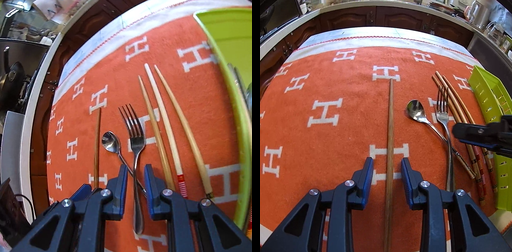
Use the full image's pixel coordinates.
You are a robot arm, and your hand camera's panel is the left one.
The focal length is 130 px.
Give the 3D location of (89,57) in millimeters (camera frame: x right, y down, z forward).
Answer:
(-106, -195, 314)

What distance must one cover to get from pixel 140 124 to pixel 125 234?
0.154m

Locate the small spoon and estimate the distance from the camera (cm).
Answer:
(111, 143), 16.9 cm

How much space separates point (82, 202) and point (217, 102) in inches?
5.73

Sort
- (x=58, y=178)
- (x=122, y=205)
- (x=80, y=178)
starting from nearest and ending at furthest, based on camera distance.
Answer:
(x=122, y=205) → (x=80, y=178) → (x=58, y=178)

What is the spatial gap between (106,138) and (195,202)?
0.133m

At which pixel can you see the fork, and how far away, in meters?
(137, 141), 0.149 meters

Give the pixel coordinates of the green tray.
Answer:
(228, 42)

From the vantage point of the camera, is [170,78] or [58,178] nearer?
[170,78]

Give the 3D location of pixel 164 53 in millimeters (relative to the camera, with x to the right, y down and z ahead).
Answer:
(52, -105, 156)

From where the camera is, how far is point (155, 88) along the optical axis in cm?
14.9

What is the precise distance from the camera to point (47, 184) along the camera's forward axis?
0.393m

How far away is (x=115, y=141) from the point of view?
0.551 ft

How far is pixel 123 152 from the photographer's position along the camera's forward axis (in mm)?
163

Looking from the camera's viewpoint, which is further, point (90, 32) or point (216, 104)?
point (90, 32)

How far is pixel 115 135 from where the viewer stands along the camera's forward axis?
0.562ft

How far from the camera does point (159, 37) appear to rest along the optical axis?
16.9 cm

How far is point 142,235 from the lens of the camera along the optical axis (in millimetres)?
115

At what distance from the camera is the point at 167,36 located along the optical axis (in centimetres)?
15.9

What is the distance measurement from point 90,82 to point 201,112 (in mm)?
230
